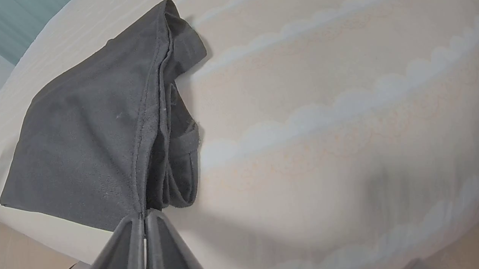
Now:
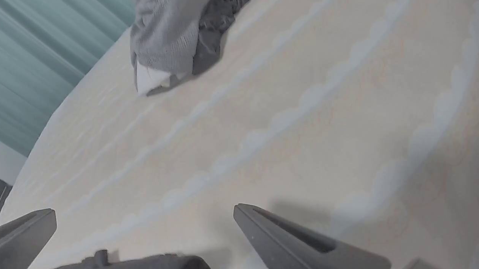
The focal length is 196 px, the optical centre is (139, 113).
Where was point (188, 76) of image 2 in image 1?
out of view
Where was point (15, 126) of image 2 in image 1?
[8, 33]
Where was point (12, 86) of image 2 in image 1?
out of view
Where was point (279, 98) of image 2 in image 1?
out of view
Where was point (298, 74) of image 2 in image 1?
out of view
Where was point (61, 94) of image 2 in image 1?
[60, 3]
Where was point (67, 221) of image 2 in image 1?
[77, 57]
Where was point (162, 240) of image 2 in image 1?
hidden
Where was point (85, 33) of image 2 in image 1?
out of view
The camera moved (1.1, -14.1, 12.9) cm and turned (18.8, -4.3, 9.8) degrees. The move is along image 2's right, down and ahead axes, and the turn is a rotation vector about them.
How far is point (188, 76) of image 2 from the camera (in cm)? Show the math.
Same point in image 1: out of view, so can't triangulate
Depth ≈ 26.5 cm
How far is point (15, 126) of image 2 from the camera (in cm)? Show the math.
Same point in image 1: (8, 33)
Lens distortion: too large to triangulate
Depth ≈ 211.1 cm
